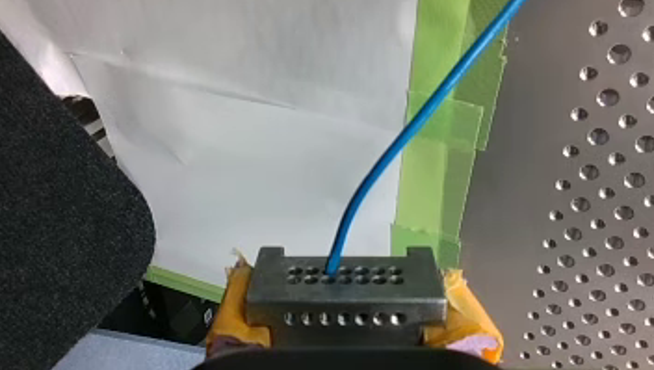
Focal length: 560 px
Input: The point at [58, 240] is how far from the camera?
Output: 0.438 meters
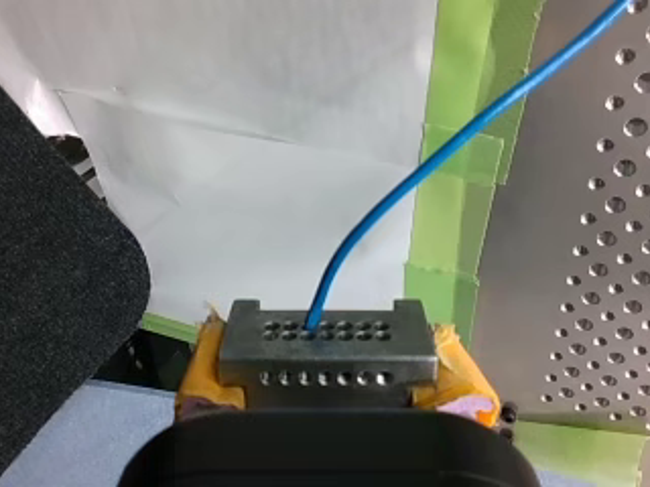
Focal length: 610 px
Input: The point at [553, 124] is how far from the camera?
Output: 0.276 meters
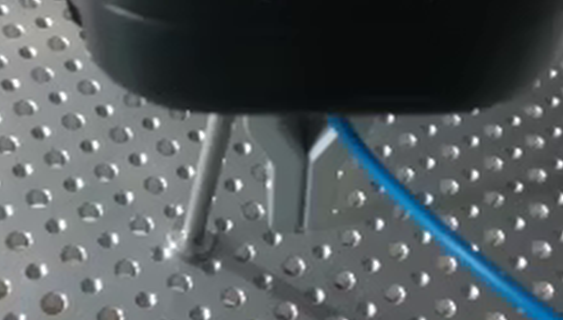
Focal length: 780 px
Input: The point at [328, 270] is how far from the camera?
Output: 0.299 meters
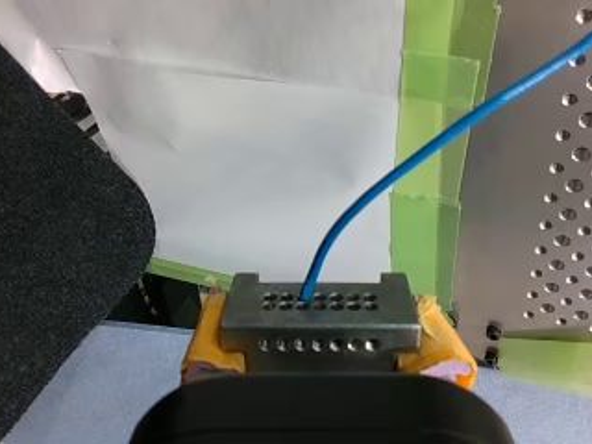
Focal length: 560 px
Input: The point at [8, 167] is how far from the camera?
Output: 0.425 meters
